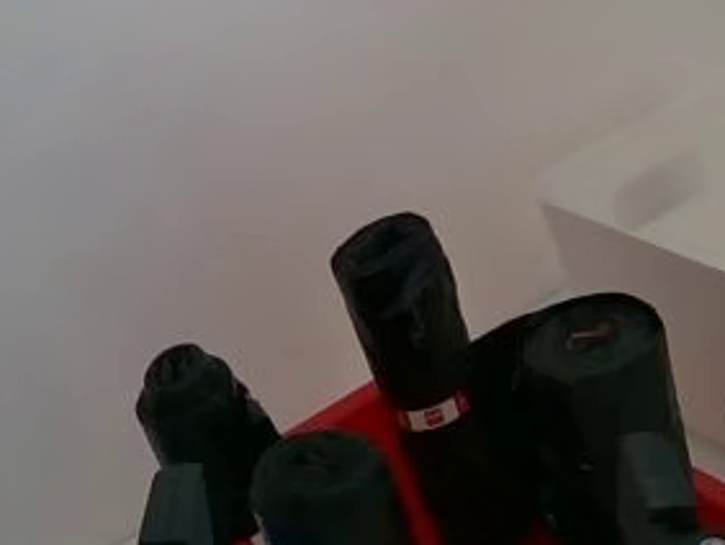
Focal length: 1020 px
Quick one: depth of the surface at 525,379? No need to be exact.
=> 31 cm
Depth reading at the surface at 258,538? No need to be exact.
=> 39 cm
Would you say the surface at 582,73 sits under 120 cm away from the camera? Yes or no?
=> yes
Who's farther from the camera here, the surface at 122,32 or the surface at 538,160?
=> the surface at 538,160
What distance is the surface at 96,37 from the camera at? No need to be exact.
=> 48 cm
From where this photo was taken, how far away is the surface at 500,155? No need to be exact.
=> 62 cm
